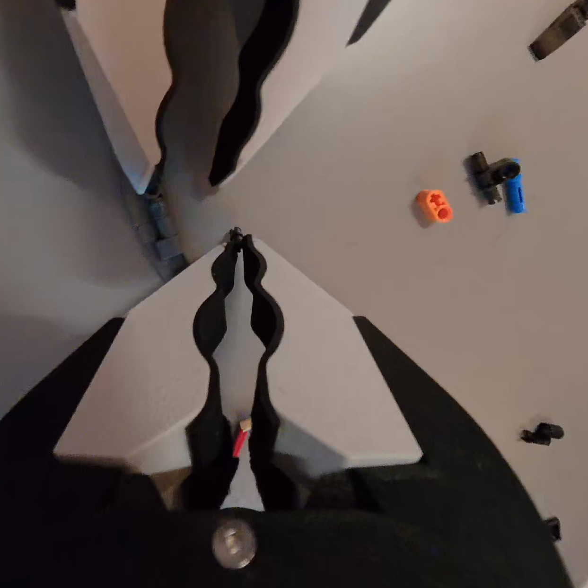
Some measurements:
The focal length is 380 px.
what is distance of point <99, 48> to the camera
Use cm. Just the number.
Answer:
7.6
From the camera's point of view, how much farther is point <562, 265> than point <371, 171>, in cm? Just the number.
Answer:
3.8
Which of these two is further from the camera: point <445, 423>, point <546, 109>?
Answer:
point <546, 109>
